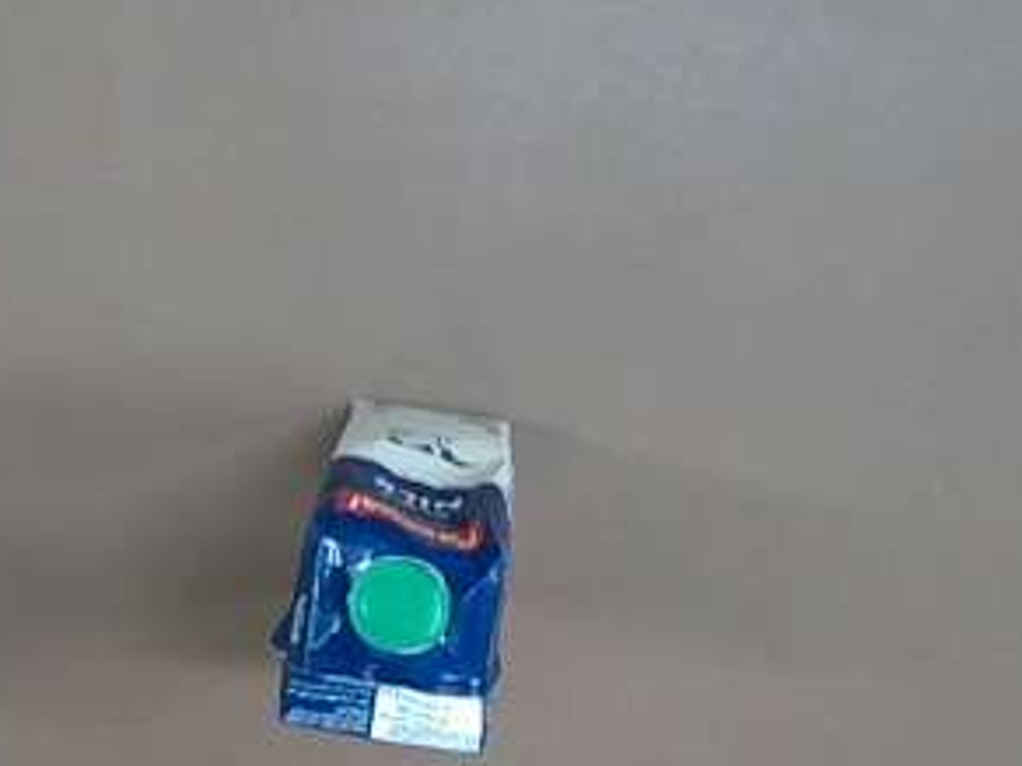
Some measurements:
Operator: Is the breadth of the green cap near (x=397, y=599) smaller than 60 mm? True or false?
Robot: True.
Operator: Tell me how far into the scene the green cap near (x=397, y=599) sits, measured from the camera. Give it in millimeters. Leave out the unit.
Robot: 453
